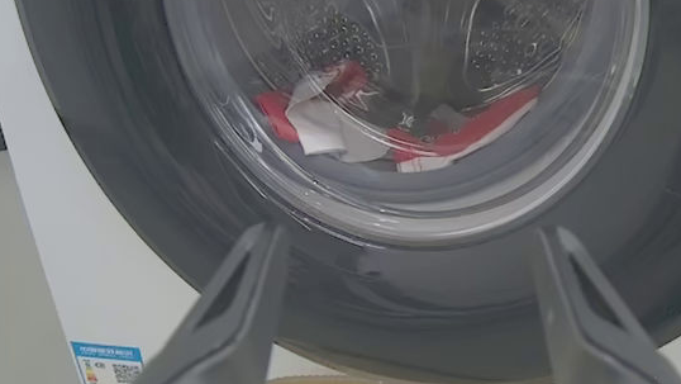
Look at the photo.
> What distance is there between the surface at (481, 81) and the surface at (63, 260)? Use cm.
37.3
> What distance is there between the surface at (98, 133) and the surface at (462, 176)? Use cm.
25.7
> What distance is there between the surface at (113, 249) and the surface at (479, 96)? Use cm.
31.9
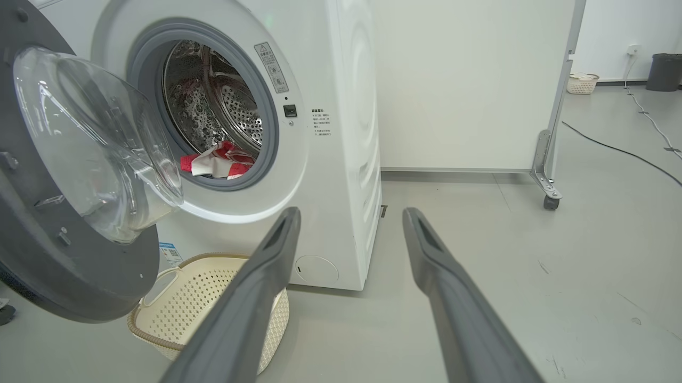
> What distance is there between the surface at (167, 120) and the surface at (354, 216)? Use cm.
45.6
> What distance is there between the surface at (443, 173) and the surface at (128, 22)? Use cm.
110.8
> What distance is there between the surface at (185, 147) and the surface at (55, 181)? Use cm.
35.6
